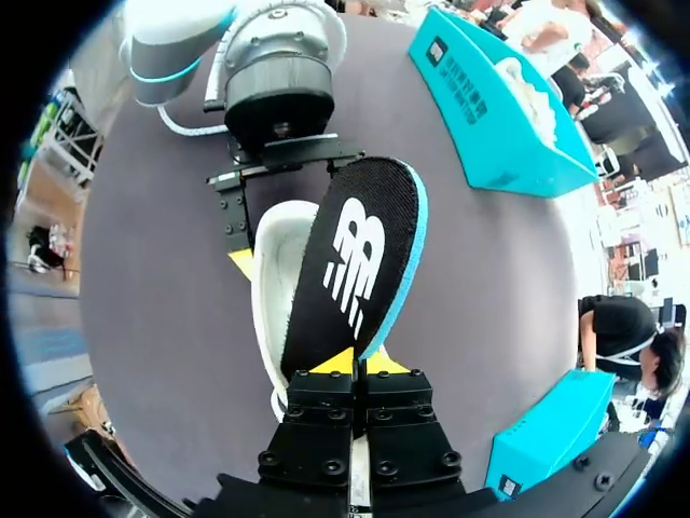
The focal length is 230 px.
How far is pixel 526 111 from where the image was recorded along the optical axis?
163 millimetres

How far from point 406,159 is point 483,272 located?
0.184 metres

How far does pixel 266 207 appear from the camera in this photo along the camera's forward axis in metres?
0.226

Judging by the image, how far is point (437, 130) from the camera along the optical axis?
0.973ft

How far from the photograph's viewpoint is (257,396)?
0.197m

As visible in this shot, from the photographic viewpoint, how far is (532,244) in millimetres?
316

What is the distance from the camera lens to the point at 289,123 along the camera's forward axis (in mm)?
118

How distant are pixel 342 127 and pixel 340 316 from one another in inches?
10.00

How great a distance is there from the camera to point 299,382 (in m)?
0.080

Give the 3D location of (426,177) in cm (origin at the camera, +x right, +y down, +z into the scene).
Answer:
(8.7, -11.6, 27.7)

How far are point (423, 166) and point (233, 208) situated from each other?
9.40 inches

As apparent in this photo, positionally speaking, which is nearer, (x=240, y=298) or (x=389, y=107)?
(x=240, y=298)

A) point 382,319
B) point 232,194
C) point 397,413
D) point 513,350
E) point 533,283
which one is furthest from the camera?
point 533,283

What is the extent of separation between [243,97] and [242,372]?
0.788 ft

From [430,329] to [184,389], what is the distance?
11.99 inches

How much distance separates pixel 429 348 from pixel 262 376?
7.51 inches

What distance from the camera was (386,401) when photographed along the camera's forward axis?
0.074 m

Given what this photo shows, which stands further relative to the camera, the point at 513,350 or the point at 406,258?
the point at 513,350

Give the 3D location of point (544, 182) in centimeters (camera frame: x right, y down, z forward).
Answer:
(31.5, -14.1, 27.4)

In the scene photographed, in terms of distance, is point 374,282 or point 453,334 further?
point 453,334

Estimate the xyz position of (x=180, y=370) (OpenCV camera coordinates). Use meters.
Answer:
(-0.207, 0.121, 0.178)

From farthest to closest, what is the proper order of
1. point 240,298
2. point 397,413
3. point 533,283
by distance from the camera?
point 533,283
point 240,298
point 397,413

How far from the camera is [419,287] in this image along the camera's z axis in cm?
25.4
